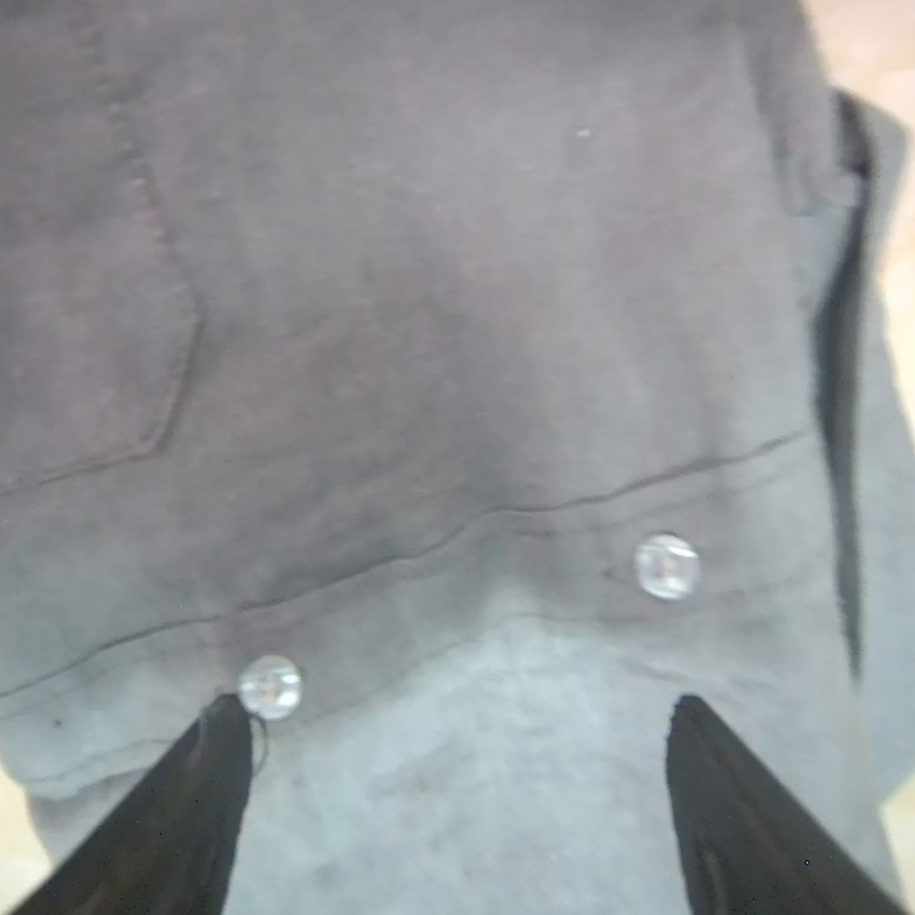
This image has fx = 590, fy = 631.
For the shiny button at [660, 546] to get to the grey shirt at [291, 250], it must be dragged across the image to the left.
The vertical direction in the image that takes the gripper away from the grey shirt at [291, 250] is down.
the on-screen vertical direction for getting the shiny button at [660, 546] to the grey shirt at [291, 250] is up
